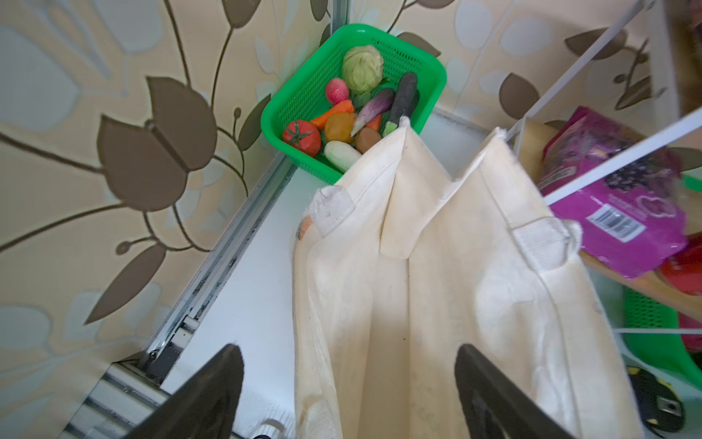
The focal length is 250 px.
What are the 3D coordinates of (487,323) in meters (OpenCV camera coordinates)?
(0.143, 0.102, 0.256)

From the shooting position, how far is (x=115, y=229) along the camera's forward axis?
0.277 m

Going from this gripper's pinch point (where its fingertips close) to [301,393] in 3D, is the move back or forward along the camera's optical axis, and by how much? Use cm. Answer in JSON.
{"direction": "forward", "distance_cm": 5.5}

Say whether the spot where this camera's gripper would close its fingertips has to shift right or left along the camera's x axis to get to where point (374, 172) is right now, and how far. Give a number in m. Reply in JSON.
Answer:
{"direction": "right", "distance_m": 0.023}

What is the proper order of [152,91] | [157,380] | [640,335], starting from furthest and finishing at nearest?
[640,335] → [157,380] → [152,91]

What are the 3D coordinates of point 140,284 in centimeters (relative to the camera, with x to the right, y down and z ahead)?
(-29.4, 8.5, 34.2)

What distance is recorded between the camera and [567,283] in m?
0.189

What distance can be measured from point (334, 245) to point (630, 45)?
59.7 centimetres

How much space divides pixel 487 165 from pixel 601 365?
16.0 centimetres

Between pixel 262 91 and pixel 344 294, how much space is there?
35.0cm

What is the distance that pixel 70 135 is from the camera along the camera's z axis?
0.678 ft

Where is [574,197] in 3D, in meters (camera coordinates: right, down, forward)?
(0.250, -0.024, 0.273)

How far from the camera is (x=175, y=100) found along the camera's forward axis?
28.2cm

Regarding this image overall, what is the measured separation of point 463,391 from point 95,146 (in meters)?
0.334

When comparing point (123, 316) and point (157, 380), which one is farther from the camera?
point (157, 380)

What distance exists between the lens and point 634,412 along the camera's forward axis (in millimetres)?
155

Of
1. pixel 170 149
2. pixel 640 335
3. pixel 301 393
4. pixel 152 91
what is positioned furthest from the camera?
pixel 640 335

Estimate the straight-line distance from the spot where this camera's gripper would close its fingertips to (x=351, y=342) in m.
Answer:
0.266

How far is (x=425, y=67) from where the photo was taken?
53.9 centimetres

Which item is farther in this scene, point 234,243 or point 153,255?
point 234,243

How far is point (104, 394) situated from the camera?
0.341 metres

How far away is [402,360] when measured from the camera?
15.31 inches

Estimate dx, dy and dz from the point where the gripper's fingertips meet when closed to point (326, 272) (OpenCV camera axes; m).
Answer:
(-0.024, 0.001, 0.163)

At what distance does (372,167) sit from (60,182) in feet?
0.899

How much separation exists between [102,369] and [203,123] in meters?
0.349

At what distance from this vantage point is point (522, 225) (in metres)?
0.209

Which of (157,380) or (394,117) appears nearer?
(157,380)
